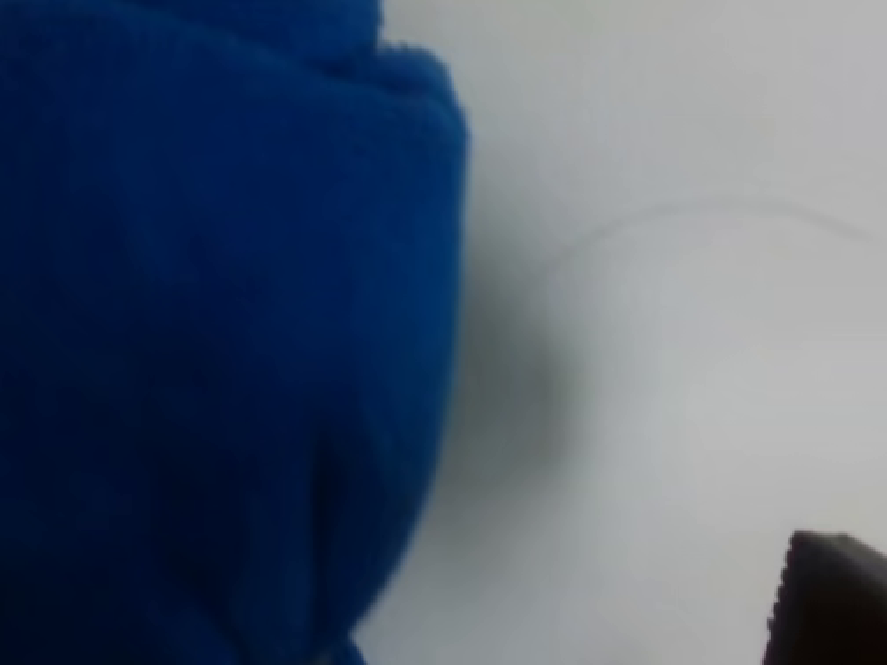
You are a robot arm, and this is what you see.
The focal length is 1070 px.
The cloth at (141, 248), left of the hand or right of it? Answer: left
